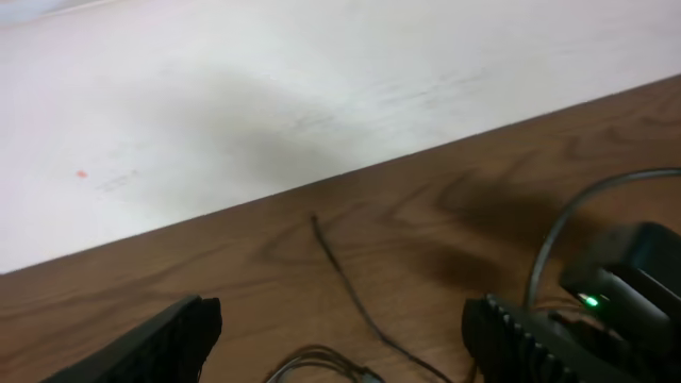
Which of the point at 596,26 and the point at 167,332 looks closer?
the point at 167,332

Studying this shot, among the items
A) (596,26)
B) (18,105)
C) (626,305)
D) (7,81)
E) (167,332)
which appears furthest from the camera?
(596,26)

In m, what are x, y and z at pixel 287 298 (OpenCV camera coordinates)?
(-0.079, 0.154, 0.499)

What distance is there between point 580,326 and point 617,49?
1.553 feet

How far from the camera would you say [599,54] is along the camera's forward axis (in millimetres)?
535

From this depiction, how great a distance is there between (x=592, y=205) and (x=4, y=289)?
3.049 feet

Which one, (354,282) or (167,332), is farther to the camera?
(354,282)

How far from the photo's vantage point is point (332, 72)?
1.350 feet

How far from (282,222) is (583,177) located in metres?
0.498

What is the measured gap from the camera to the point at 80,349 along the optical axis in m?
0.484

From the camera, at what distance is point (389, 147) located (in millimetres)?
575

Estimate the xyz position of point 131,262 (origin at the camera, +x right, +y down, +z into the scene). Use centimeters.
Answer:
(-33.6, 11.2, 54.6)

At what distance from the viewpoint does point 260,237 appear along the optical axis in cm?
55.0

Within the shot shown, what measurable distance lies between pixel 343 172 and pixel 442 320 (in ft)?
0.916

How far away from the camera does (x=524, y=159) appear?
0.586 metres

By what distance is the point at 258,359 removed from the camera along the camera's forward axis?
46.1 centimetres

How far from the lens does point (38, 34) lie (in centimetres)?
28.8
